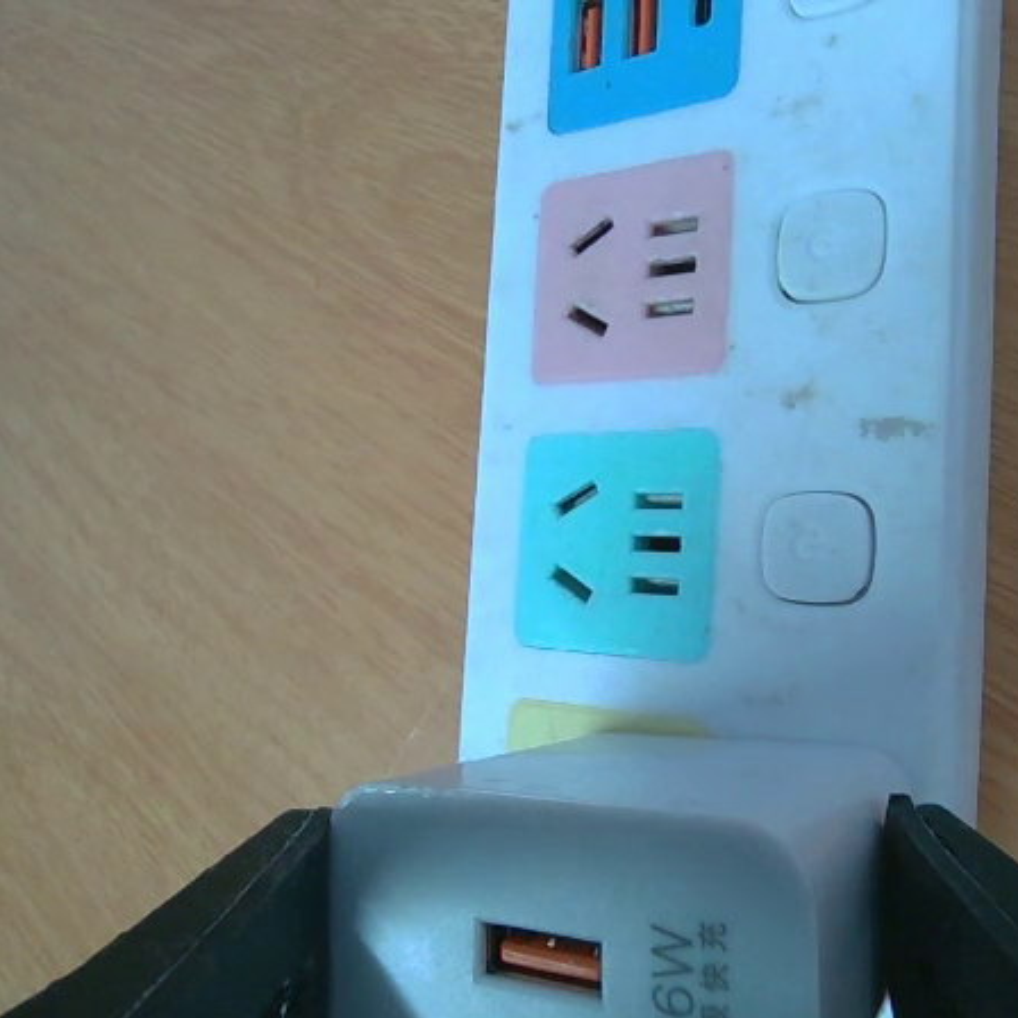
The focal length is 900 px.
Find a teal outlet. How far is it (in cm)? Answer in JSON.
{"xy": [621, 505], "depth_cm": 13.3}
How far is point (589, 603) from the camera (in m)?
0.134
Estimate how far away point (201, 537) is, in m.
0.230
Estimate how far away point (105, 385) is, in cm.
25.6
